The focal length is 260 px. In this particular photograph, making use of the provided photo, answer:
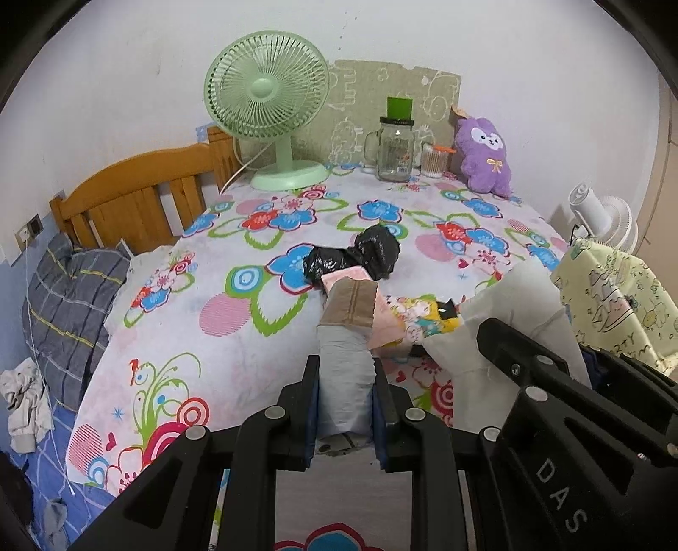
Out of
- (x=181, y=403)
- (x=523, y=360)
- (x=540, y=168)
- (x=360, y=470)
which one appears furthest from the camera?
(x=540, y=168)

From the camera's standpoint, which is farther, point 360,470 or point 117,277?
point 117,277

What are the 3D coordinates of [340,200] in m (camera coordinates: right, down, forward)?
(-0.003, -0.164, 0.428)

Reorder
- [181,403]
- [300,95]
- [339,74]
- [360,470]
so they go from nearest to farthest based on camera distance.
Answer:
[360,470] → [181,403] → [300,95] → [339,74]

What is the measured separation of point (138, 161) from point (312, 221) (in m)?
0.627

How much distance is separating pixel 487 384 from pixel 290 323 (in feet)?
0.560

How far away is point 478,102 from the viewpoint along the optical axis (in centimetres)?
46.1

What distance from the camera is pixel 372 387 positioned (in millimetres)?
98

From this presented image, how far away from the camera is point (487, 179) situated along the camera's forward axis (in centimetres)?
47.2

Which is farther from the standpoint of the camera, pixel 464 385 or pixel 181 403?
pixel 181 403

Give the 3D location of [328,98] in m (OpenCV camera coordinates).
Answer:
(-0.033, -0.470, 0.488)

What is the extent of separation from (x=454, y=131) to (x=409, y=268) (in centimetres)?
50.4

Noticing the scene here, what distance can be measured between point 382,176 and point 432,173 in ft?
0.475

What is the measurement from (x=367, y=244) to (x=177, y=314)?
0.704ft

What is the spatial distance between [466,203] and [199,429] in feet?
1.710

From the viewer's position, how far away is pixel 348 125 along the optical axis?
1.762 ft

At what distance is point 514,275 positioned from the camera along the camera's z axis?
10.0 centimetres

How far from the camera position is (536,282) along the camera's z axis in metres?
0.092

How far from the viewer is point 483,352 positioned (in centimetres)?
10.9

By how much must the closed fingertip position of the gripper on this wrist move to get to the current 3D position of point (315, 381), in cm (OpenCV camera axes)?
(-1.0, -0.2, -3.3)

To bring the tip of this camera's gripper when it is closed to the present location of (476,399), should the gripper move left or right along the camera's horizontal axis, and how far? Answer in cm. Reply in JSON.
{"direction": "right", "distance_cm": 7.2}

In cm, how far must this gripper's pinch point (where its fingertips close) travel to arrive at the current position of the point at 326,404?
3.8

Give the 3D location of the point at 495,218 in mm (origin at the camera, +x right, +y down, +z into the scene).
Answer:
(280, -143, 402)

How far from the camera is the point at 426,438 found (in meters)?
0.064

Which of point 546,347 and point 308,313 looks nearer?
point 546,347

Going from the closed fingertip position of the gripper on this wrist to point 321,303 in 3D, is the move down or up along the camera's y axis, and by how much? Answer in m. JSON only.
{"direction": "up", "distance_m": 0.028}

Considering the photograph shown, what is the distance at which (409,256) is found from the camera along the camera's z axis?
1.007 feet
